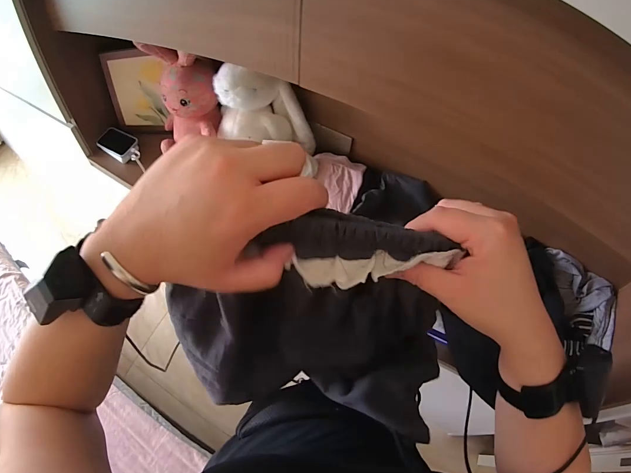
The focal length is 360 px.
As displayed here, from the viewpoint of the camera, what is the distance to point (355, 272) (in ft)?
0.90

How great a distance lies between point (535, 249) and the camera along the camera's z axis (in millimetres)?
692

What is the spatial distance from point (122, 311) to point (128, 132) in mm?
946

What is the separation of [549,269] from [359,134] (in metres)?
0.54

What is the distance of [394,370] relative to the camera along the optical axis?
1.287 feet

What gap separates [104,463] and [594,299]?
96.9cm

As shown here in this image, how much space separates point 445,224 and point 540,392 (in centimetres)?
17.3

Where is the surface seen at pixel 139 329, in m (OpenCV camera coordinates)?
(-0.803, 0.401, 1.455)

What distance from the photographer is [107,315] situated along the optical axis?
0.23 meters

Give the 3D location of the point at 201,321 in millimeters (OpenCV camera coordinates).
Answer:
(-123, 89, 368)

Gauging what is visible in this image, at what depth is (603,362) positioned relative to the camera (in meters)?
0.22

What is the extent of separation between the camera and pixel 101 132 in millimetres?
962

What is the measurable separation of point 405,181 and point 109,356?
0.73 m

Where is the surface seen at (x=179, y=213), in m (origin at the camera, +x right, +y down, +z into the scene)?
(-0.084, -0.015, 0.213)

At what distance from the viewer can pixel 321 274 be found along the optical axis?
0.912 feet

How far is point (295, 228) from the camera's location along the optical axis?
0.814 ft

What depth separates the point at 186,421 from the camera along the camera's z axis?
1405 millimetres
